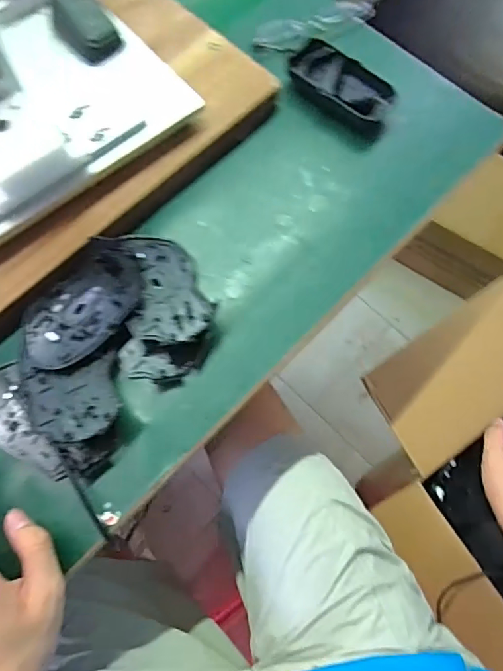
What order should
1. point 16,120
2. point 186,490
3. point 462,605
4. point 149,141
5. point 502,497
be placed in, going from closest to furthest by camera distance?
point 16,120
point 149,141
point 502,497
point 462,605
point 186,490

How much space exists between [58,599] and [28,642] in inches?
1.09

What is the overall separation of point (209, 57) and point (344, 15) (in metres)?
0.173

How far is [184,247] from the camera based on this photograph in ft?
1.420

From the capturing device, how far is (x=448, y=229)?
3.498ft

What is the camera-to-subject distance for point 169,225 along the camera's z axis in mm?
436

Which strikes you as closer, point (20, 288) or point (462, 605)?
point (20, 288)

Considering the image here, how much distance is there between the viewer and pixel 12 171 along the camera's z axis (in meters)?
0.355

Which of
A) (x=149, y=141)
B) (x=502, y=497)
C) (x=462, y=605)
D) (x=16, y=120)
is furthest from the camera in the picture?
(x=462, y=605)

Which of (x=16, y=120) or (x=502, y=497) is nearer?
(x=16, y=120)

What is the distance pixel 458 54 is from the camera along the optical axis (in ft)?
3.574

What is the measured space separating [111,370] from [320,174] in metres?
0.268

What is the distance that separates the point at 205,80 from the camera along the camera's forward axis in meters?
0.455

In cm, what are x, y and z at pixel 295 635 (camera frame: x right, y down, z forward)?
(4.4, 30.0, 48.2)

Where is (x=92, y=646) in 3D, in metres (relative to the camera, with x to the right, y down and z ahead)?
(-0.158, 0.310, 0.481)

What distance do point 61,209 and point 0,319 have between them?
103 mm

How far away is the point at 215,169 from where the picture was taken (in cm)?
46.3

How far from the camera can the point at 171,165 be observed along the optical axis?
0.433 m

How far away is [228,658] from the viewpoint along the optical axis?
22.06 inches

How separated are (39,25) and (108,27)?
0.077 metres

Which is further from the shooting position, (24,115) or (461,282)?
(461,282)

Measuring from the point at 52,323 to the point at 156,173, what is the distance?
0.522 feet

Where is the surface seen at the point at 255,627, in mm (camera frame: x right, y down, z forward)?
(5, 320, 526)
